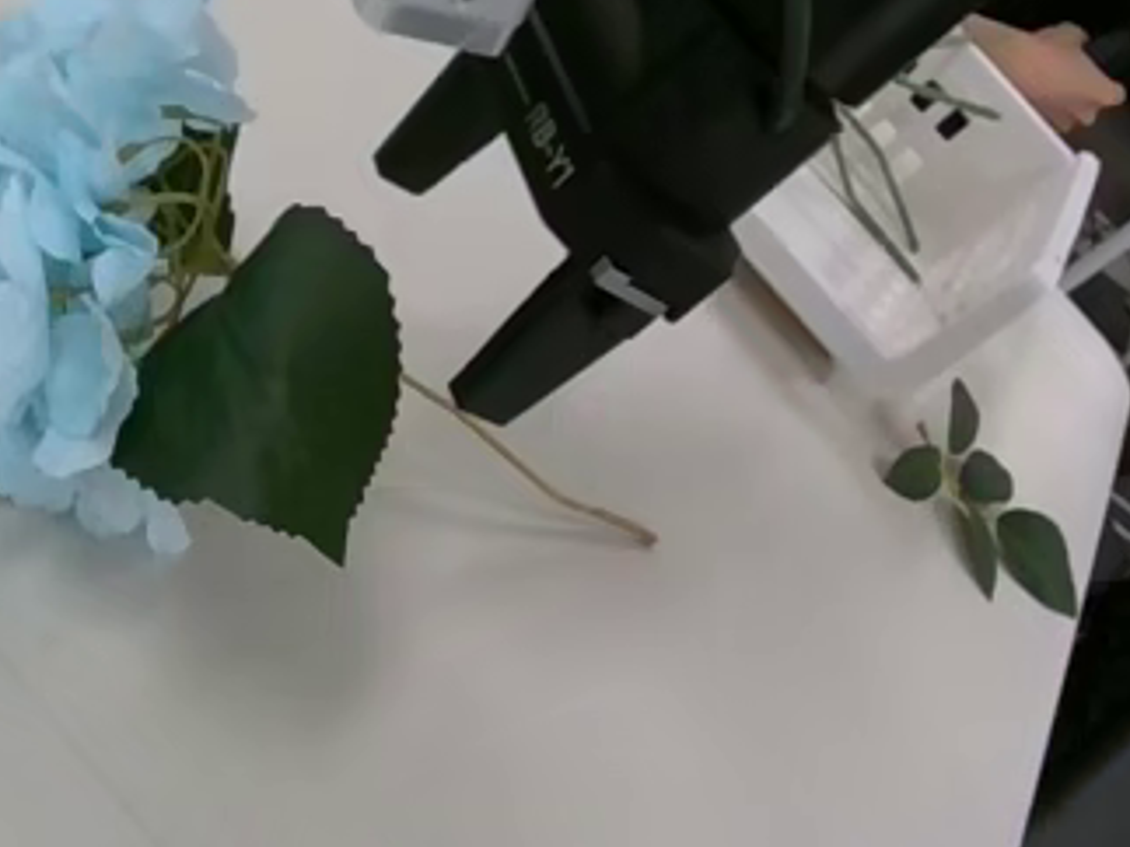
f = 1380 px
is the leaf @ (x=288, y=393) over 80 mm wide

no

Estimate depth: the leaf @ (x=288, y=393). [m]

0.339 m

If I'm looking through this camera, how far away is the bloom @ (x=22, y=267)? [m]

0.329 m

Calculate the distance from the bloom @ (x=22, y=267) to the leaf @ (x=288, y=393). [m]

0.070 m

